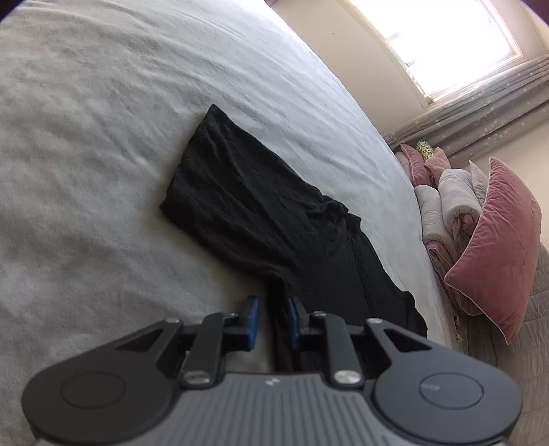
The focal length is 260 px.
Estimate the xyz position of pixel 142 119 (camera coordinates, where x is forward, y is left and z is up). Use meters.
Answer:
(0.149, 0.091, 0.086)

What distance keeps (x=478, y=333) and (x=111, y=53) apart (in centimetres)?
134.4

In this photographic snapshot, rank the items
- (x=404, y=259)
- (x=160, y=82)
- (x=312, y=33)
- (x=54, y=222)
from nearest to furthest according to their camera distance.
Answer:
(x=54, y=222) < (x=160, y=82) < (x=404, y=259) < (x=312, y=33)

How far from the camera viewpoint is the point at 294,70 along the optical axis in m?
0.500

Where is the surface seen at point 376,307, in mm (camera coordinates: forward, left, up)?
(291, -129, -81)

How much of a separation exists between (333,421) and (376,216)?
0.449m

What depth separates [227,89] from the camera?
24.2cm

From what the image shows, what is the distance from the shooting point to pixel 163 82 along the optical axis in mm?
176

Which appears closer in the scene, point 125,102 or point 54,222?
point 54,222

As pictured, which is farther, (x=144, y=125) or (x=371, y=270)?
(x=371, y=270)

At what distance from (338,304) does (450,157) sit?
93.60 inches

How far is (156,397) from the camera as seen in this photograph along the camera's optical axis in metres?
0.050

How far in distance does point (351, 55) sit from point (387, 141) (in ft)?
2.691

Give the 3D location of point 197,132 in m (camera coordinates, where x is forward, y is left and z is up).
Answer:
(0.176, 0.057, 0.082)

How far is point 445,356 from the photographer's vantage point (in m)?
0.062

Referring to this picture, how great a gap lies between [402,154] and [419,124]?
1.056 feet

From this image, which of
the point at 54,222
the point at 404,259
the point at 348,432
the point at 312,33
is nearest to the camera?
the point at 348,432

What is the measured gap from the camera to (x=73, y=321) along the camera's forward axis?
81mm

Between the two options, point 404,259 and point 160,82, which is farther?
point 404,259

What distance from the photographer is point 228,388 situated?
0.187ft

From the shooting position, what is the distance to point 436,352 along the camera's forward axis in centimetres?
6.5

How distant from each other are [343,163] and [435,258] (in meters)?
0.635

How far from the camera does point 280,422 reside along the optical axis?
4.6 centimetres
